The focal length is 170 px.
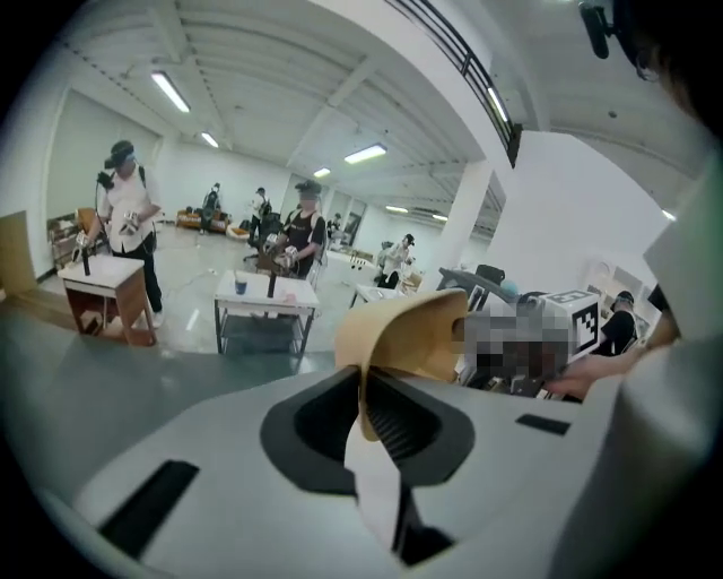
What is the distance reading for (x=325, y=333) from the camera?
2.188m

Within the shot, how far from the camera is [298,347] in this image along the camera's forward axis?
151.5cm

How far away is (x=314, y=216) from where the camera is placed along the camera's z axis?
1.501 meters

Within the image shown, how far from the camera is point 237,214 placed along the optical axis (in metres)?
4.523

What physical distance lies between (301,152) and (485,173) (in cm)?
419.5

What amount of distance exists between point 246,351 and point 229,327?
289 mm

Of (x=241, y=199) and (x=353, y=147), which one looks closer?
(x=353, y=147)

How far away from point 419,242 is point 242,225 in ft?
18.756

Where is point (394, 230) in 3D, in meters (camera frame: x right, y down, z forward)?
(1.116, -1.910, 5.574)

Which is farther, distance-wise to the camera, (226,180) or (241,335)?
(226,180)

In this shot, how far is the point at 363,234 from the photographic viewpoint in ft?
18.082

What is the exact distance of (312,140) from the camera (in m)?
2.846

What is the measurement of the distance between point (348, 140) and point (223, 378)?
12.246 ft

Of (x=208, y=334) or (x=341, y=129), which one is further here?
(x=341, y=129)

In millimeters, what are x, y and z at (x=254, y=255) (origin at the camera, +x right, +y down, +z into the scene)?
(-2495, -728, 3558)

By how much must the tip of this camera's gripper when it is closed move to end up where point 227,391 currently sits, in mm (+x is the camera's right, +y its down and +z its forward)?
(-797, 568, 642)

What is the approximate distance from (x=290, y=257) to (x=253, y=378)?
94.8cm

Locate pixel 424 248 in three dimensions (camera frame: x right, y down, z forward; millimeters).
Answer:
(2003, -1226, 5235)

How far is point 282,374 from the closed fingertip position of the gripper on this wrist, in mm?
1226

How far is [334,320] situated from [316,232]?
1469 mm

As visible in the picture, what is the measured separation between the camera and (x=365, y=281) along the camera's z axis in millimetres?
4521

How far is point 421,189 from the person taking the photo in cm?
379.9

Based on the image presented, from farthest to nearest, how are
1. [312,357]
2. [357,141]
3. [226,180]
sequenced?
[226,180] → [357,141] → [312,357]

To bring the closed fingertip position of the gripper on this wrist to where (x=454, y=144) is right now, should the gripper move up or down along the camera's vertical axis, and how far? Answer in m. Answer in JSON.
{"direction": "up", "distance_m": 1.900}

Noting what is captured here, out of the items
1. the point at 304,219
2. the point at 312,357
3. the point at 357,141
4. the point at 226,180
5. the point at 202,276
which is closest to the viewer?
the point at 312,357

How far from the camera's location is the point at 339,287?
391.6 cm

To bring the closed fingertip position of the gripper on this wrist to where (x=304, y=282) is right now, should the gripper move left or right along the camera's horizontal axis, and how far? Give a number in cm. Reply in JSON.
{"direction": "left", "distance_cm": 51.7}
